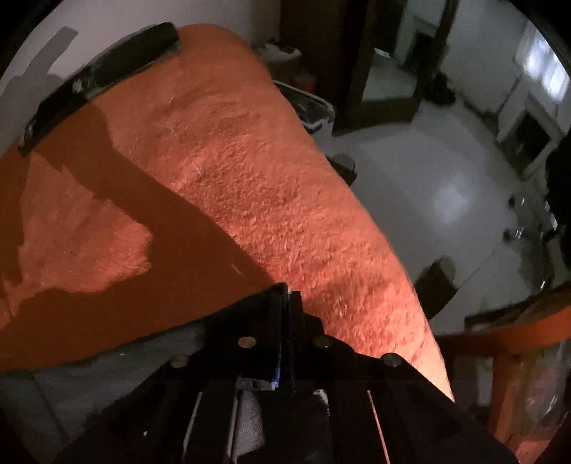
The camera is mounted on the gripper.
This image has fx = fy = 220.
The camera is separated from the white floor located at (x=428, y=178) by 81.2 cm.
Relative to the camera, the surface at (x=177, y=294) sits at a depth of 15.3 cm.
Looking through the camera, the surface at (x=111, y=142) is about 21.8 cm away.
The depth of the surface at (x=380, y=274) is 15.7 cm.
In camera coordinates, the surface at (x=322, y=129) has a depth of 77.1 cm.
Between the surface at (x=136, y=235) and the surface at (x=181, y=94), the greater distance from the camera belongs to the surface at (x=181, y=94).
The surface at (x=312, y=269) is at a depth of 15.8 cm.
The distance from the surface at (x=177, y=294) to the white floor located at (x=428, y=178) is 103.8 cm.
